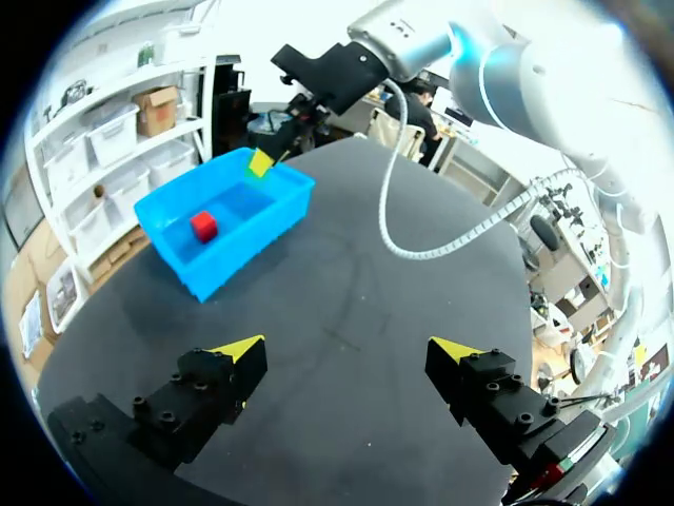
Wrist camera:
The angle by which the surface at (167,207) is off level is 86°.
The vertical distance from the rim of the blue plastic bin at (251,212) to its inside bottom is 68 millimetres.
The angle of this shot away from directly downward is 43°.
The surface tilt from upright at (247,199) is 89°.
